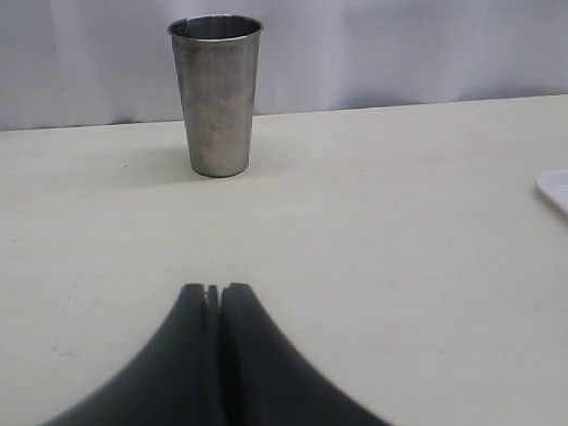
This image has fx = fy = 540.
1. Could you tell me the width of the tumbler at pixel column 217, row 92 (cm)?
About 7.1 cm.
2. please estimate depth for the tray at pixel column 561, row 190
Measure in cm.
About 50.4 cm.
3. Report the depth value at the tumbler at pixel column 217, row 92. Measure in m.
About 0.493 m.
